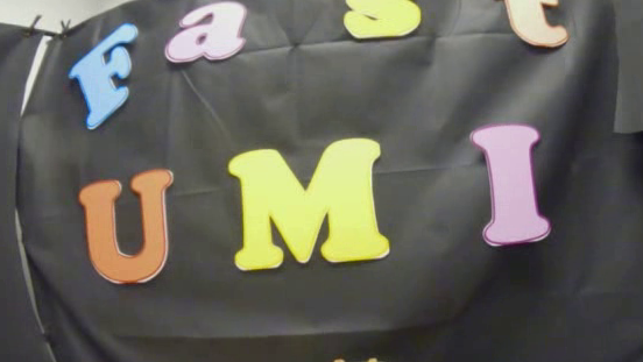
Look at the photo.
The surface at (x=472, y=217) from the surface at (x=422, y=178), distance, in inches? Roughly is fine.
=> 6 in.
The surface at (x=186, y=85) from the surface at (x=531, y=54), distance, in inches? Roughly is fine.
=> 36 in.
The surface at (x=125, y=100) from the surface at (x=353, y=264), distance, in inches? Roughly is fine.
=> 32 in.
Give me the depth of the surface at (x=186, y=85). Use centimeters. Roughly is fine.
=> 95 cm.
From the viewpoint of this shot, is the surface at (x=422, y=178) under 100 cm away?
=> Yes.
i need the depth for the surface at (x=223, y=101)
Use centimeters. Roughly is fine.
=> 93 cm.
